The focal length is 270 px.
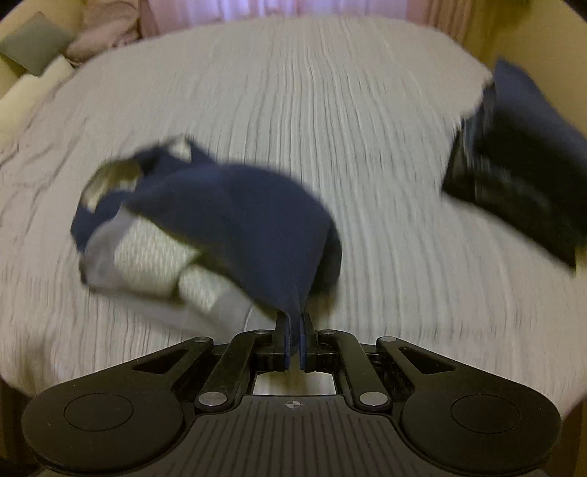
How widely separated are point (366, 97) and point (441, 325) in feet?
1.745

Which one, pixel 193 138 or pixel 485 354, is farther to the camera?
pixel 193 138

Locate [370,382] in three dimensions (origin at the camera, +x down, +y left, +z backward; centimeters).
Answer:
(3.4, -2.0, -6.5)

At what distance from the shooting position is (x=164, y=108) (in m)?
0.566

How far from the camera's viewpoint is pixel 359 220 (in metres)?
0.402

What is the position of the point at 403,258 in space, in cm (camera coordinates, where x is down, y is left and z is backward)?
(0.3, -15.5, -37.2)

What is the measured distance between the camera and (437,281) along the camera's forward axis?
35.7cm

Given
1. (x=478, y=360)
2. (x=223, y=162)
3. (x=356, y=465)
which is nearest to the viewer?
(x=356, y=465)

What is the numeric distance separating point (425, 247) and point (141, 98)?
2.669 feet

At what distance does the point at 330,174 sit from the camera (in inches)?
17.64

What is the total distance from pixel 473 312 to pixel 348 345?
0.351 meters

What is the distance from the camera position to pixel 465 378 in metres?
0.061

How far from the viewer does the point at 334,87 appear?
578mm

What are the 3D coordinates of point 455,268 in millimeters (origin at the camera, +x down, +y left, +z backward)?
(19, -244, -368)

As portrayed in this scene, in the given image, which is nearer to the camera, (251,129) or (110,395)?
(110,395)

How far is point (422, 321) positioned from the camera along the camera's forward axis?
1.085 ft

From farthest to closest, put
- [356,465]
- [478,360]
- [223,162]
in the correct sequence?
[223,162] > [478,360] > [356,465]

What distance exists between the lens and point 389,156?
1.552ft

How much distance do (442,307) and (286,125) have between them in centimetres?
44.2

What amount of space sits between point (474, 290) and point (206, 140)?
21.94 inches

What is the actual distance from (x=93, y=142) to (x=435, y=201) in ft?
2.692

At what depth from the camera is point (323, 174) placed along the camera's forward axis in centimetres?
44.7

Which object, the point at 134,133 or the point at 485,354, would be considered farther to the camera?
the point at 134,133
